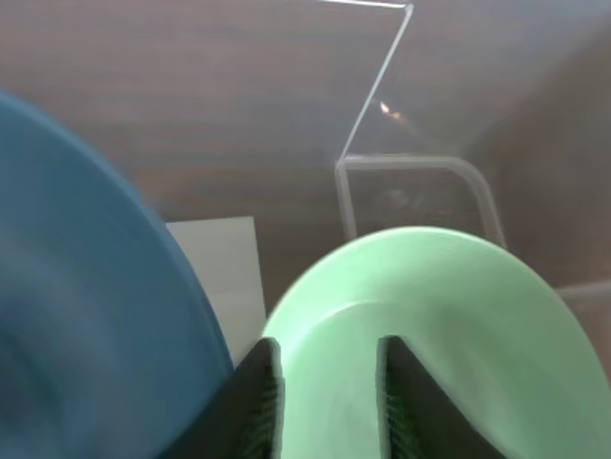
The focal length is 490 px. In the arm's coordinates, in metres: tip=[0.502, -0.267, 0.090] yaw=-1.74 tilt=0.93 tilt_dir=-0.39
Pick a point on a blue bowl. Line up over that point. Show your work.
Blue bowl: pixel (42, 349)
Spot straight below the gripper: (256, 389)
Offset right in the image ≈ -0.067 m
Offset up in the image ≈ 0.008 m
Image right, in the arm's axes = (cos(yaw), sin(yaw)) = (cos(-1.74), sin(-1.74)) = (-0.168, -0.986)
Image up, in the arm's axes = (-sin(yaw), cos(yaw)) = (0.986, -0.168)
Move = offset right · image right + offset up · image up = -0.067 · (-0.168, -0.986) + 0.008 · (0.986, -0.168) = (0.019, 0.065) m
Goal = tip + move = (0.502, -0.267) + (0.019, 0.065) = (0.521, -0.202) m
Distance to move = √(0.019² + 0.065²) = 0.068 m
Lined up already (within 0.02 m)? 0.068 ≥ 0.02, so no
